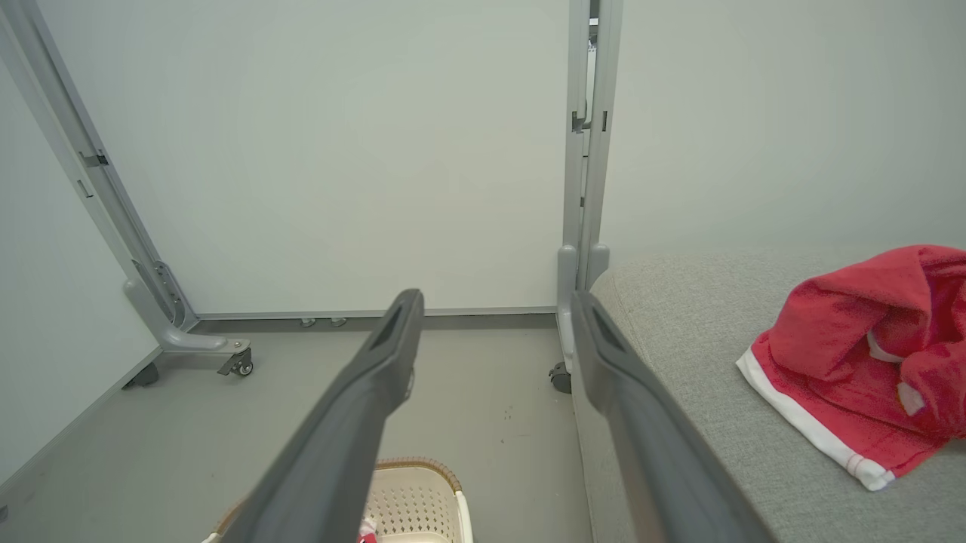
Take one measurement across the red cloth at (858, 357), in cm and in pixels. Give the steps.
True size: about 12.4 cm
Edges: (858, 263), (858, 453)
Size in pixels = 453 - 263 = 190 px
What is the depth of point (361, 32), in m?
0.619
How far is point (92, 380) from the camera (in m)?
0.695
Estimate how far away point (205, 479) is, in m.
0.640
